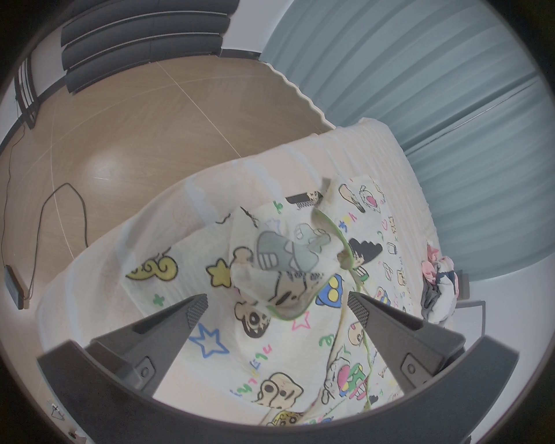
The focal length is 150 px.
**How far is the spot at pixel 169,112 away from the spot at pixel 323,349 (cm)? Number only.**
98.5

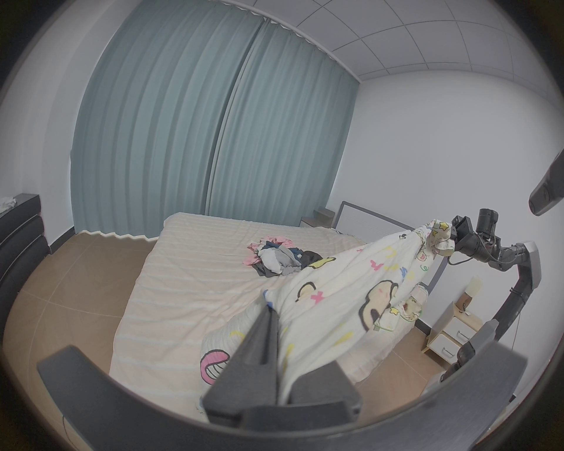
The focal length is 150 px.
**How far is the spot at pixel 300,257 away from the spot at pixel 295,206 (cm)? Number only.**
117.9

